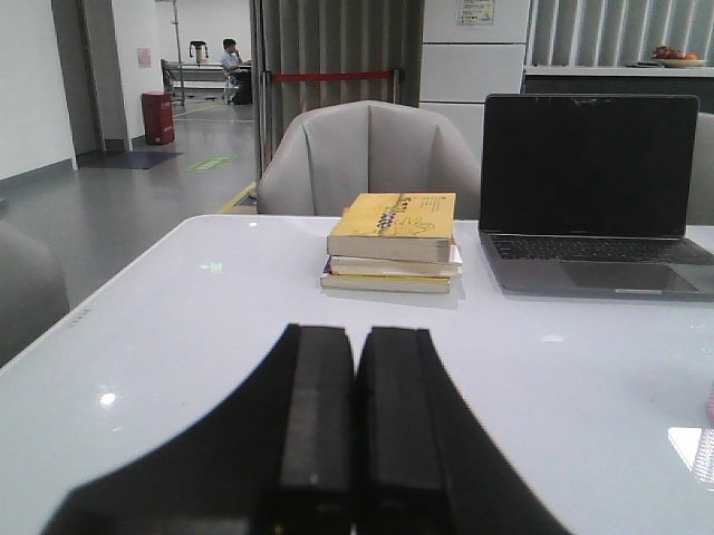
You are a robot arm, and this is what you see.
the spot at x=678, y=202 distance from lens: 81 centimetres
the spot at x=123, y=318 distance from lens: 58 centimetres
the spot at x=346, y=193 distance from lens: 120 centimetres
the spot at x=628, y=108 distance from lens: 79 centimetres
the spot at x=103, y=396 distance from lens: 45 centimetres
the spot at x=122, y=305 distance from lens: 61 centimetres
